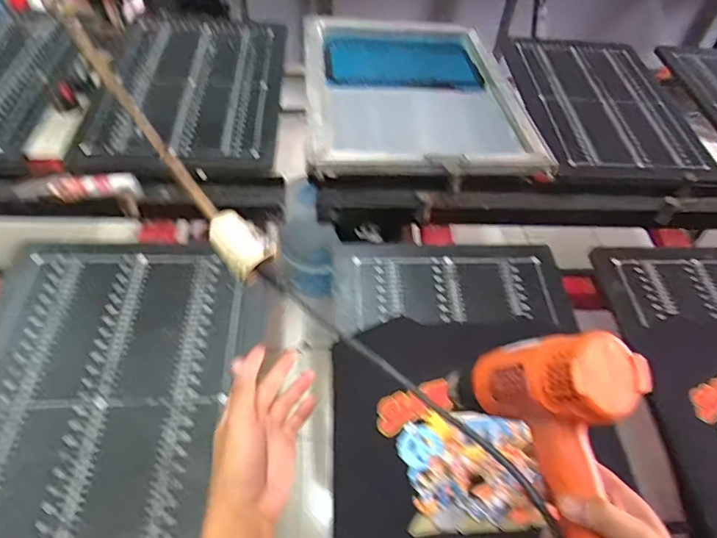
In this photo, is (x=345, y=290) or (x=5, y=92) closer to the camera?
(x=345, y=290)

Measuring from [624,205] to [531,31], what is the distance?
183.4cm

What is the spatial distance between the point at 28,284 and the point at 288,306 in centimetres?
40.4

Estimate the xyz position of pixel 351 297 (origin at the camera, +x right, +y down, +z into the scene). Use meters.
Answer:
(-0.010, 0.047, 0.855)

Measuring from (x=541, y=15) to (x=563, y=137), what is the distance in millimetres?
1506

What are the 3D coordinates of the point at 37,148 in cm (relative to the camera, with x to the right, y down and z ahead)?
(-64.8, -24.5, 109.2)

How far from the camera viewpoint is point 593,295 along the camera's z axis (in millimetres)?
913

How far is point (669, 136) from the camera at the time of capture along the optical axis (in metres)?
1.207

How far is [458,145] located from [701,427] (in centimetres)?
83.4

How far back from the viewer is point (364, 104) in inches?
48.86

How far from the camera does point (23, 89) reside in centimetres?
122.4

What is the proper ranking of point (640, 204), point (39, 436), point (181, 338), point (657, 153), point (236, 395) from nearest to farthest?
1. point (236, 395)
2. point (39, 436)
3. point (181, 338)
4. point (640, 204)
5. point (657, 153)

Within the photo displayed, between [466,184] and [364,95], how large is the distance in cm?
38.6

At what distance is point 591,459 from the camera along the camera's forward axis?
14.54 inches

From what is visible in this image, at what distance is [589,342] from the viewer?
0.361 meters

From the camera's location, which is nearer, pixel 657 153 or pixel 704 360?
pixel 704 360

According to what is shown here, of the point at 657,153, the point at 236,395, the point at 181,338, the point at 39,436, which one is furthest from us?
the point at 657,153

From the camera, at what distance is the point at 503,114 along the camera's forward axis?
1192mm

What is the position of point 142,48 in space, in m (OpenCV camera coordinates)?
(-0.551, -0.565, 1.359)

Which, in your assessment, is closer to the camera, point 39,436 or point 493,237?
point 39,436

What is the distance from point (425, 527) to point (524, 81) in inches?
45.91

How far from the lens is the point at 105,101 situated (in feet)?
3.813

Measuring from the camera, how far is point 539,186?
104.6 centimetres
